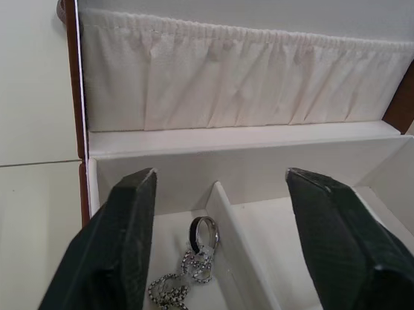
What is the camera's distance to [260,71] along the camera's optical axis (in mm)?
164

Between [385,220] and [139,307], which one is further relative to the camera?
[385,220]

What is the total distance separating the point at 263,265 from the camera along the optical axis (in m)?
0.171

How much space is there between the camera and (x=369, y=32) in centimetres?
17.6

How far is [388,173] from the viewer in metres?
0.226

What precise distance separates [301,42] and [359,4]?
40 mm

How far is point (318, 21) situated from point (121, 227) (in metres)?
0.154

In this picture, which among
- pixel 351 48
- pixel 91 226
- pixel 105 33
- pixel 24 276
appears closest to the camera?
pixel 91 226

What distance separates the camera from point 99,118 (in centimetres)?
14.5

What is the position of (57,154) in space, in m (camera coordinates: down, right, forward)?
(0.000, -0.107, 0.203)

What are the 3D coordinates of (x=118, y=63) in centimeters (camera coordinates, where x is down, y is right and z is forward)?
(-4.3, -4.1, 13.3)

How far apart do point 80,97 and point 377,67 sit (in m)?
0.185

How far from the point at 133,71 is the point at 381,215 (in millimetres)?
206

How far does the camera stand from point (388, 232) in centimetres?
6.4

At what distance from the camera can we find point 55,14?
0.371m

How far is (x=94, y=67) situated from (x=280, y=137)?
0.373 ft

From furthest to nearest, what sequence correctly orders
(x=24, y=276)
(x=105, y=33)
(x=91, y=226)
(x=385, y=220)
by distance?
(x=385, y=220) → (x=24, y=276) → (x=105, y=33) → (x=91, y=226)

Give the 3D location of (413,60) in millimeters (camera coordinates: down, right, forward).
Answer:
(-65, 142, 202)

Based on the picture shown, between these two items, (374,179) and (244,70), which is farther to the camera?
(374,179)

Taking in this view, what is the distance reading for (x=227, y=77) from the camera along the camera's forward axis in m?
0.158

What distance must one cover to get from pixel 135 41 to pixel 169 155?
5.7 cm

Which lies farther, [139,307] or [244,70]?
[244,70]

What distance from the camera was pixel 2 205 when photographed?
6.57 inches
